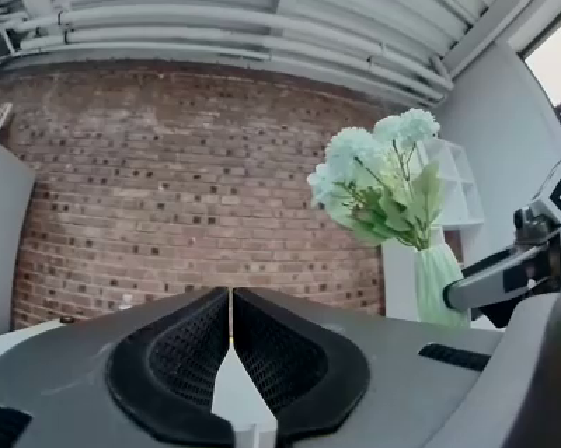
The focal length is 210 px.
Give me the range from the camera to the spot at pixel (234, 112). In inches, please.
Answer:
47.4 inches or so.
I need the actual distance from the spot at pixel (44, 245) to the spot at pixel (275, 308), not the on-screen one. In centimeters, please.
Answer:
It comes to 132.6 centimeters.
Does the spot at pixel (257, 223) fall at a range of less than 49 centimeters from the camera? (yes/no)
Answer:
No.
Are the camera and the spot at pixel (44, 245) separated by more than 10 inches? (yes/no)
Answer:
Yes.
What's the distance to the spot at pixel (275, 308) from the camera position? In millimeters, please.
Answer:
93 millimeters.
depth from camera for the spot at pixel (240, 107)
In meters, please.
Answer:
The spot at pixel (240, 107) sits about 1.226 meters away.
